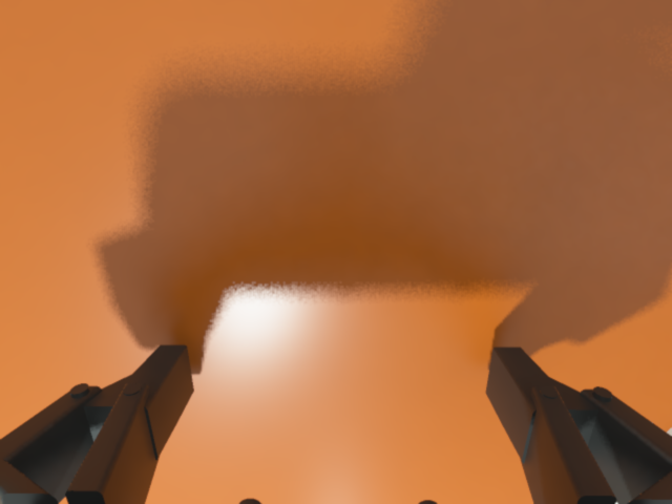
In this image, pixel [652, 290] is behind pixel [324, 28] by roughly 1.3 inches.
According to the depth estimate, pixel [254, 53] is 3.9 inches from the camera.
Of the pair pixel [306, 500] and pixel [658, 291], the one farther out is pixel [306, 500].
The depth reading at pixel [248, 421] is 6.1 inches.
